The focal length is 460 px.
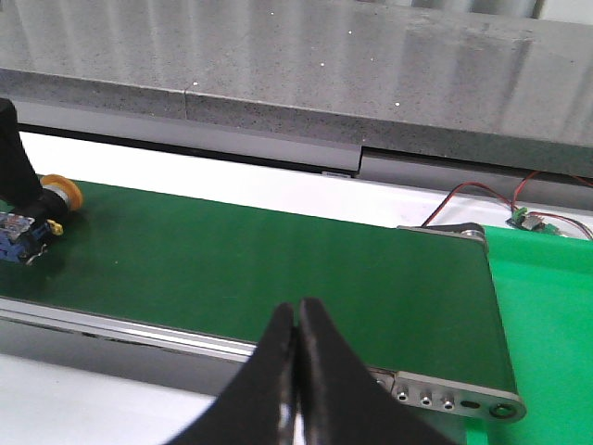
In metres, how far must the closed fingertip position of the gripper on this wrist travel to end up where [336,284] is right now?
0.245

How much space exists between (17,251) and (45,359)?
0.292 ft

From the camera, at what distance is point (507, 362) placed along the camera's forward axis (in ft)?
1.008

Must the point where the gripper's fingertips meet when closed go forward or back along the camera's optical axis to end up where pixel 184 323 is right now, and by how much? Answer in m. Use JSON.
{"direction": "forward", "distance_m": 0.204}

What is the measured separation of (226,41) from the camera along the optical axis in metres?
0.739

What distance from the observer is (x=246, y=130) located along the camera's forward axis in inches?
23.90

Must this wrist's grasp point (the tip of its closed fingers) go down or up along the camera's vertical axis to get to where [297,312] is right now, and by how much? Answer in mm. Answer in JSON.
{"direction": "down", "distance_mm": 29}

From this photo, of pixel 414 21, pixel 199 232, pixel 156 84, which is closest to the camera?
pixel 199 232

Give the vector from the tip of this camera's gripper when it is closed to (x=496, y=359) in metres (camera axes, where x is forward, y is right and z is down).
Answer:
(0.192, 0.133, 0.067)

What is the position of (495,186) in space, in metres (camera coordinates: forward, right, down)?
(0.577, 0.253, -0.031)

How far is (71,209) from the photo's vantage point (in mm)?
402

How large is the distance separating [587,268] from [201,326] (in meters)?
0.395

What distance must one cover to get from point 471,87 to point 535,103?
0.084 metres

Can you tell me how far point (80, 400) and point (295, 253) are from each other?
0.644 ft

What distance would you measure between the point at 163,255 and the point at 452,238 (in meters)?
0.251

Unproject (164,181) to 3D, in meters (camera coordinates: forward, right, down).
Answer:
(0.578, -0.163, -0.039)

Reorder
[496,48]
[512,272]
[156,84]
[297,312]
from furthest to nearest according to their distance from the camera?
[496,48]
[156,84]
[512,272]
[297,312]

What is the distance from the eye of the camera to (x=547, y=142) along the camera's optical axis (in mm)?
519

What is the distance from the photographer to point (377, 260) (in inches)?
15.02

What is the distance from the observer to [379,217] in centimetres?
54.3

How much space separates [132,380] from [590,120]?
58.8cm

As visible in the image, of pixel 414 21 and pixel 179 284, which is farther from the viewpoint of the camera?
pixel 414 21

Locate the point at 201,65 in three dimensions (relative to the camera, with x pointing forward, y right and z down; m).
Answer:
(0.644, -0.130, -0.206)

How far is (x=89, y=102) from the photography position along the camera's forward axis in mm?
598

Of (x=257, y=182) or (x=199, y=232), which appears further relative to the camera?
(x=257, y=182)

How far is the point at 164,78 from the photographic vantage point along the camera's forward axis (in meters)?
0.599

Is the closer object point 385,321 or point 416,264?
point 385,321
